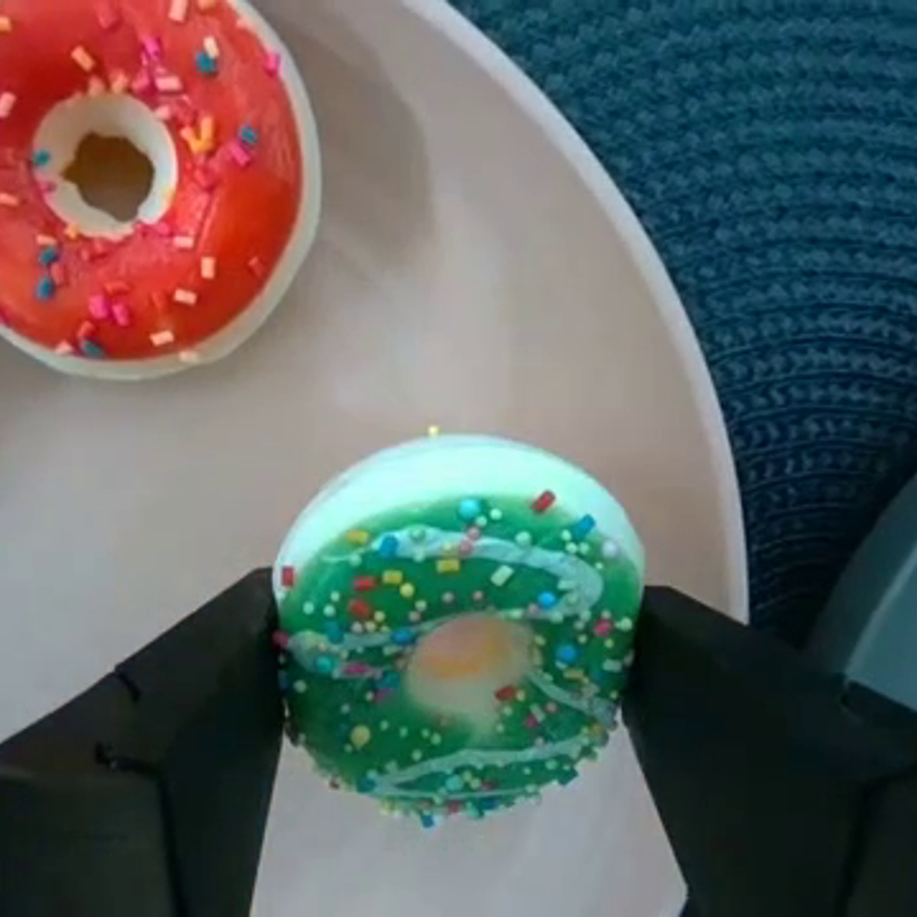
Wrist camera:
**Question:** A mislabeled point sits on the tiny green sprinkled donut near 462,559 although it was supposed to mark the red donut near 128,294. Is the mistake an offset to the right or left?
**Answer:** Right

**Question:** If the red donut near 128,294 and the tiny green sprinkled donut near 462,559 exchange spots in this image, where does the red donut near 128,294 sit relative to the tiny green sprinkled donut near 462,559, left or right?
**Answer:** Right

